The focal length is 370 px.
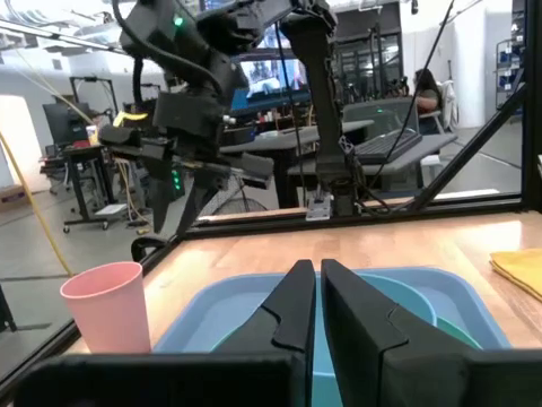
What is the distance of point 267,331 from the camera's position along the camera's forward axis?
6.4 centimetres

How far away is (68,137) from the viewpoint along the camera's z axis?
156.93 inches

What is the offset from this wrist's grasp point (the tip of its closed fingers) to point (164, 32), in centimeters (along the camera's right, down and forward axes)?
(-11.3, -18.1, 23.7)

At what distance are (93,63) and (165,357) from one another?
613.8 centimetres

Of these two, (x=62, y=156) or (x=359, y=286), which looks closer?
(x=359, y=286)

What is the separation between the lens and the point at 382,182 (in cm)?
98.6

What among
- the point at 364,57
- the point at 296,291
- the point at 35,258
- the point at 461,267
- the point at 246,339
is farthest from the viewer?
the point at 364,57

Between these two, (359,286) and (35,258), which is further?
(35,258)

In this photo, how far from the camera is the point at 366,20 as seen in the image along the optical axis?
4.662m

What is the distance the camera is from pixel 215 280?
0.623 meters

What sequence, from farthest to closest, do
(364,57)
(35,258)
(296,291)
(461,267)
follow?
1. (364,57)
2. (35,258)
3. (461,267)
4. (296,291)

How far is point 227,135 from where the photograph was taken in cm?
134.8

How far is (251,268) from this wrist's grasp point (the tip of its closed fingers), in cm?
54.9

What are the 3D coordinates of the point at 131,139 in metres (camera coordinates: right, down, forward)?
(-0.147, -0.067, 0.389)

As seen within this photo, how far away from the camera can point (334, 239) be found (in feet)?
2.396

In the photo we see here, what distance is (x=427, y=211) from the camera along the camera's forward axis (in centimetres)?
75.2

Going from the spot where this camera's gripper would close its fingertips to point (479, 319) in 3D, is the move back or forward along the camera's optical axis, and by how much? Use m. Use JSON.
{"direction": "forward", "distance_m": 0.271}

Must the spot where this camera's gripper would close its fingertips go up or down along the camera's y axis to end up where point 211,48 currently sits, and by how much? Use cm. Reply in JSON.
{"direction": "up", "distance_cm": 18.8}

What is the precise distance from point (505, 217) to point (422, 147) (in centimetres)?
54.0

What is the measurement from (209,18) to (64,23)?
5.104 meters

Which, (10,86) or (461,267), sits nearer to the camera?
(461,267)

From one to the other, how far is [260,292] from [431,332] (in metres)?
0.506

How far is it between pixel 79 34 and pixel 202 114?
557.4 cm

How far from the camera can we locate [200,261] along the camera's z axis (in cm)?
71.4

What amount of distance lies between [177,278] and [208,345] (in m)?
0.228

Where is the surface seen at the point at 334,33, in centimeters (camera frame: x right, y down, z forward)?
(11.3, -29.9, 64.3)

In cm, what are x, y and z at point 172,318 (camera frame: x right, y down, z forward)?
(-14.1, 16.4, 52.2)
